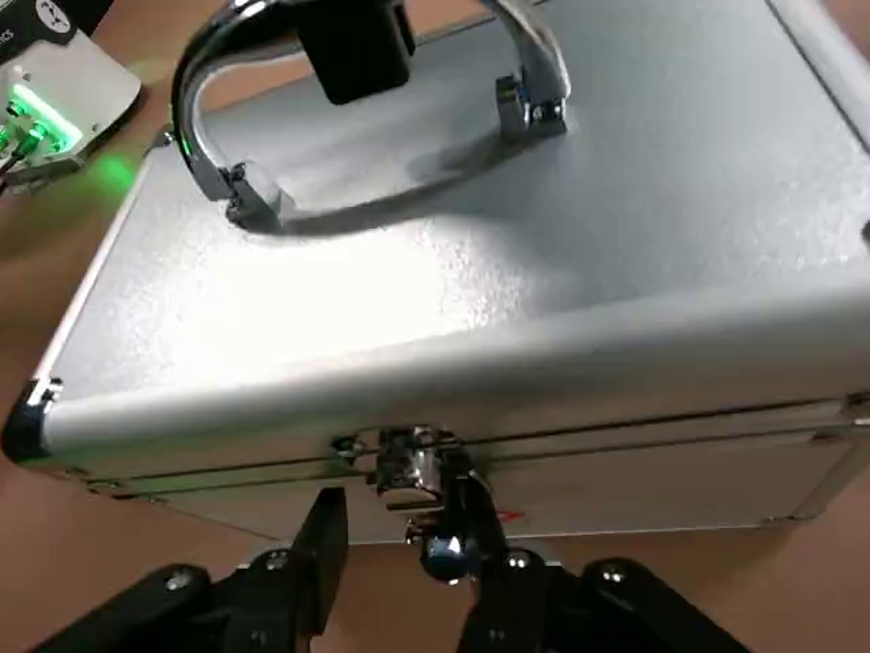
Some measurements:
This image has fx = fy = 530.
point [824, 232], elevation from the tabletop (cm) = 15.2
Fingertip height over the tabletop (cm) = 10.3
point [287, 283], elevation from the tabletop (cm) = 15.4
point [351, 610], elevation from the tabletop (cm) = 0.0
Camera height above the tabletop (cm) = 24.9
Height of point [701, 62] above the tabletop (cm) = 15.4
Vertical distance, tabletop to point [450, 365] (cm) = 15.0
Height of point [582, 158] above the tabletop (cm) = 15.4
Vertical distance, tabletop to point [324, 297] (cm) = 15.3
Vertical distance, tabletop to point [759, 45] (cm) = 15.3
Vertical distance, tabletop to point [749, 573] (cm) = 0.0
